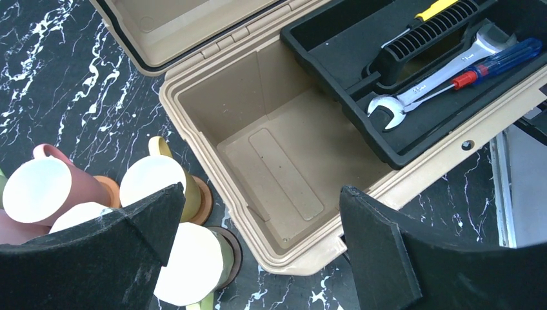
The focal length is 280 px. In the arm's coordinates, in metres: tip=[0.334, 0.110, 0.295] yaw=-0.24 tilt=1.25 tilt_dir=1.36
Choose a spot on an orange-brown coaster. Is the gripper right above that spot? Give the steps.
Orange-brown coaster: pixel (107, 182)
Going straight down, the gripper lands at: (279, 239)
Gap right in the image ≈ -0.273 m
Gap up in the image ≈ 0.090 m
Image right, in the arm's axes = (cos(yaw), sin(yaw)) = (cos(-0.24), sin(-0.24)) = (0.971, -0.238)
Image up, in the arm's axes = (-sin(yaw), cos(yaw)) = (0.238, 0.971)
Move = gap right * image right + gap up * image up = -0.273 * (0.971, -0.238) + 0.090 * (0.238, 0.971) = (-0.244, 0.152) m
New position = tip + move = (0.334, 0.110) + (-0.244, 0.152) = (0.090, 0.262) m
Length of the move = sqrt((-0.244)^2 + 0.152^2) = 0.287 m
Lined up (within 0.02 m)? 0.287 >= 0.02, so no
